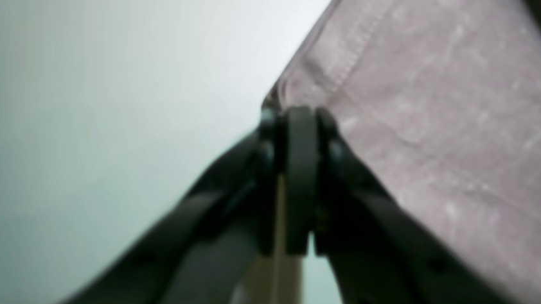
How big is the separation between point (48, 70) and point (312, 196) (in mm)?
104

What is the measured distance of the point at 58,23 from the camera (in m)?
0.130

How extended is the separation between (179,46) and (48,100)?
0.050 metres

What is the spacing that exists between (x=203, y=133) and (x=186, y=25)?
43 mm

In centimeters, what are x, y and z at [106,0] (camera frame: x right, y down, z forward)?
(-6.1, -5.7, 13.4)

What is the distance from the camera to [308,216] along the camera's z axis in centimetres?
10.2

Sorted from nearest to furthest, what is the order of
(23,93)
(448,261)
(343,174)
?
1. (448,261)
2. (343,174)
3. (23,93)

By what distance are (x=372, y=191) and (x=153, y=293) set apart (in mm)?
53

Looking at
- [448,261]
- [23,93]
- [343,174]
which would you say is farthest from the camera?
[23,93]

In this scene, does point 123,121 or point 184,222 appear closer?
point 184,222

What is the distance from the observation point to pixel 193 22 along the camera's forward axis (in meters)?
0.137

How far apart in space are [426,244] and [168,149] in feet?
0.312

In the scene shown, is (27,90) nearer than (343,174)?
No

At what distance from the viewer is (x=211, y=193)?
83 millimetres

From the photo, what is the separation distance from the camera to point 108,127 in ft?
0.424

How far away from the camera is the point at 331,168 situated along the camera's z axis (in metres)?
0.093

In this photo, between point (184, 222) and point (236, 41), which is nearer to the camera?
point (184, 222)

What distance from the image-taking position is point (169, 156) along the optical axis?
130mm

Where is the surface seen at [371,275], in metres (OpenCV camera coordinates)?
(0.022, 0.027, 0.074)

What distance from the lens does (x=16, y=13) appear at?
0.418ft

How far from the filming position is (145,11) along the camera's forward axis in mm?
136

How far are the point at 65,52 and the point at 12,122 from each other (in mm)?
30

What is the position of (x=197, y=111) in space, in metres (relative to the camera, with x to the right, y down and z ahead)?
(-0.027, -0.015, 0.134)
